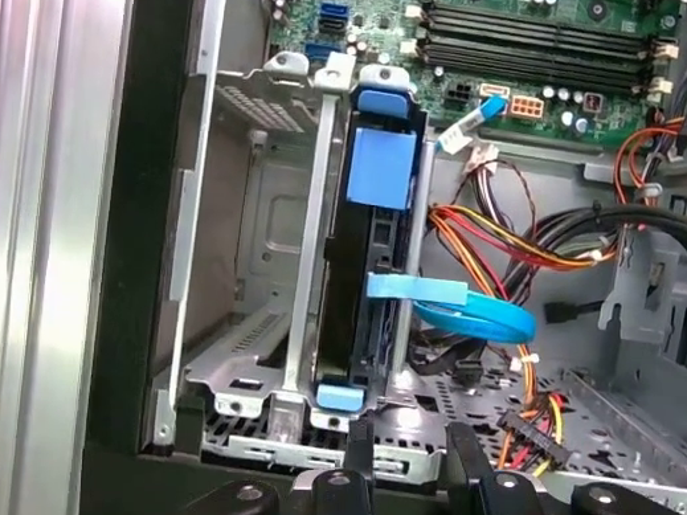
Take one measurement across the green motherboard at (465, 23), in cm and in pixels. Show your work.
Actual size ≈ 23.6 cm
Edge pixels: (273, 11), (672, 37)
Size in pixels = √((672 - 273)² + (37 - 11)²) = 400 px
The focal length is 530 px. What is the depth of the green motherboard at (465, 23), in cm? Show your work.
Depth = focal length × actual size / size in pixels = 530 × 23.6 / 400 = 31.3 cm
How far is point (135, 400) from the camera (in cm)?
17.2
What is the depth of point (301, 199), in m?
0.337
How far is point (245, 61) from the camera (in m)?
0.283
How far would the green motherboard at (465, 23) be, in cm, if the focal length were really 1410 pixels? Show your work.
Depth = focal length × actual size / size in pixels = 1410 × 23.6 / 400 = 83.2 cm
